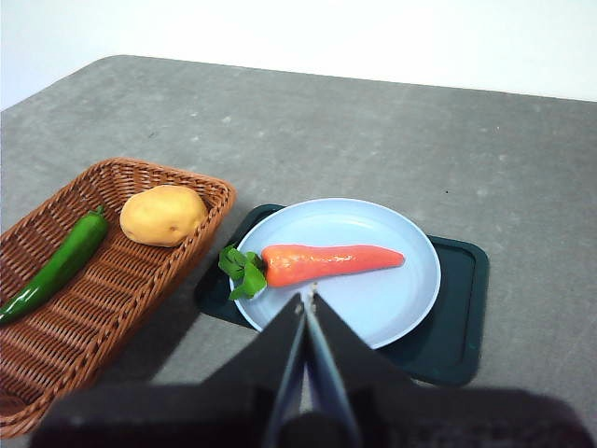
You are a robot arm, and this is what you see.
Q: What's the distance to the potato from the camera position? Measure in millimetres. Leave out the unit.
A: 417
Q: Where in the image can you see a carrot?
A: (x=326, y=262)
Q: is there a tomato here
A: no
